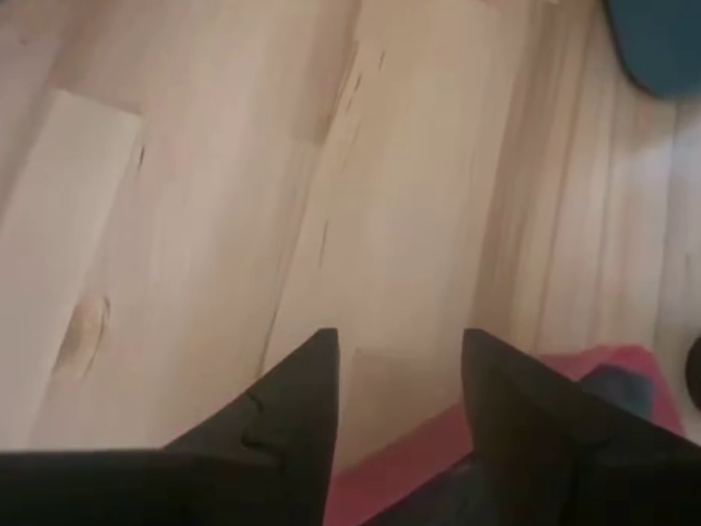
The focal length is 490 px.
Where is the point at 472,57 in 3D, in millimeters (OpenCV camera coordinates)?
(80, -136, 322)

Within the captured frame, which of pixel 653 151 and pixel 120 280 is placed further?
pixel 653 151

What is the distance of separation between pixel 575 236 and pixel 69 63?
1.050 feet

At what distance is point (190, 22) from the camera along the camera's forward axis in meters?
0.269

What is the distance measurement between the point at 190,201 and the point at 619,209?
0.292 m

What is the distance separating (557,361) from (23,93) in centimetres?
32.4

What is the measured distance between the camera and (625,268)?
34.7 cm

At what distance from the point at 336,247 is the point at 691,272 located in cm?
27.8

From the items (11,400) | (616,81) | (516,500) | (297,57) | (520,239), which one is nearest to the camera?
(516,500)

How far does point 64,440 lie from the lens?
0.755ft

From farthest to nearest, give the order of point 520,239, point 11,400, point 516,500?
1. point 520,239
2. point 11,400
3. point 516,500

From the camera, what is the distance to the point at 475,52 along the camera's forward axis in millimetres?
323

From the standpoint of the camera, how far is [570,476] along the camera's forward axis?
0.206 feet

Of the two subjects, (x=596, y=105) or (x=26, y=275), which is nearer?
(x=26, y=275)

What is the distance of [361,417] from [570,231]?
0.191 m

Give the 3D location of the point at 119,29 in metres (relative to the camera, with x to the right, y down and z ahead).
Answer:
(-0.120, -0.122, 0.257)

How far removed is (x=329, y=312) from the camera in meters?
0.276

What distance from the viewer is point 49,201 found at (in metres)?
0.239

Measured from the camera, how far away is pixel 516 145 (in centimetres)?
32.7

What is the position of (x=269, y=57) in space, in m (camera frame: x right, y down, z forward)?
(-0.046, -0.117, 0.280)

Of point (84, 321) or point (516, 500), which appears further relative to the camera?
point (84, 321)

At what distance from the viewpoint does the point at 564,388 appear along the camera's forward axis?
0.250 ft

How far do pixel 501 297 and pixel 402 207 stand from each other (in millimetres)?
87
